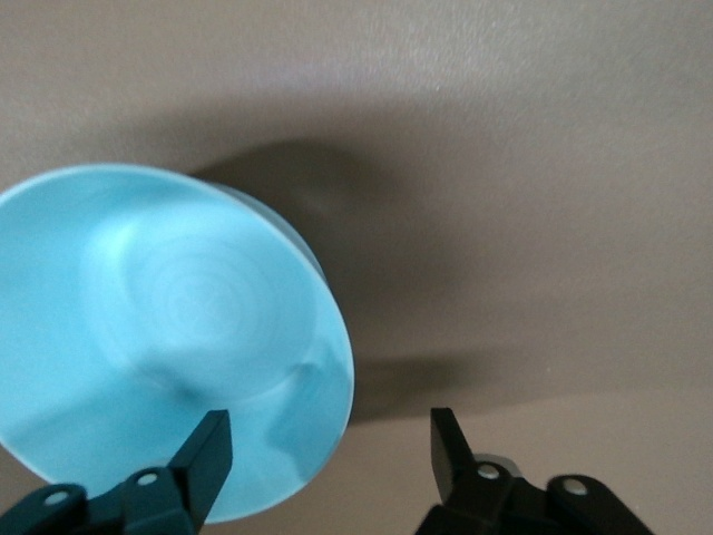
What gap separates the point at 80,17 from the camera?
13.7cm

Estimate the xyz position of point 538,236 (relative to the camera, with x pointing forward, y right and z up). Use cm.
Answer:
(15.3, 6.4, 1.2)

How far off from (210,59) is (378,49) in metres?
0.055

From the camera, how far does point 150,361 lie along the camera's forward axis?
0.580ft

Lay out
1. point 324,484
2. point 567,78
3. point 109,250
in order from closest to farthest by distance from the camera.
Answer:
point 567,78 < point 109,250 < point 324,484

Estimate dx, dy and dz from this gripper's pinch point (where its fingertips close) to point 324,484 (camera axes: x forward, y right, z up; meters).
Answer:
(0.031, -0.005, -0.038)

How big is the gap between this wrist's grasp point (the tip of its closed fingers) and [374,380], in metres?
0.026

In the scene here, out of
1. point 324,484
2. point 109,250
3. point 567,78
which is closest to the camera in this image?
point 567,78

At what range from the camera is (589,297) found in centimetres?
16.0

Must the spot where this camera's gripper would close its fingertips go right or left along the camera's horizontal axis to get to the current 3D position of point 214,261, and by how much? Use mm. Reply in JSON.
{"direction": "left", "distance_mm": 43}

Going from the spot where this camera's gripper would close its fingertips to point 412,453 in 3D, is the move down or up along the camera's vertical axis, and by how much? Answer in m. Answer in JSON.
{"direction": "down", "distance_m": 0.020}

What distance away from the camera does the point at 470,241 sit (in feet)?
0.509

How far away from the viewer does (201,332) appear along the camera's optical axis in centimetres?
17.2

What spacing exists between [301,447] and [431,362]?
0.196ft

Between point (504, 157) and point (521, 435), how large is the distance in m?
0.115

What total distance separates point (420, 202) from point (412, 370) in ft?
0.224

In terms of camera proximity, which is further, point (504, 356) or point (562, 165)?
point (504, 356)

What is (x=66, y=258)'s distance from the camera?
0.154m

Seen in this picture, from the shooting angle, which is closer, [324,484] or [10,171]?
[10,171]

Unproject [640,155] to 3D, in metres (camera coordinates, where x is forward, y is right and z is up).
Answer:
(0.143, 0.094, 0.038)

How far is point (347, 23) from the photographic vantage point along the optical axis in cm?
13.4

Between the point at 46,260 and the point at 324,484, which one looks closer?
the point at 46,260

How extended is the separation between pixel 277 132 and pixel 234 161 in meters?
0.019

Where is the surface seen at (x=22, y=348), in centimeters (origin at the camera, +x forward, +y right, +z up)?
(14.9, -11.8, -2.8)

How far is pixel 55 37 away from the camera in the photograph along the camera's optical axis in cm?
13.9

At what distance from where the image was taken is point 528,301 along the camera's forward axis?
0.161 metres
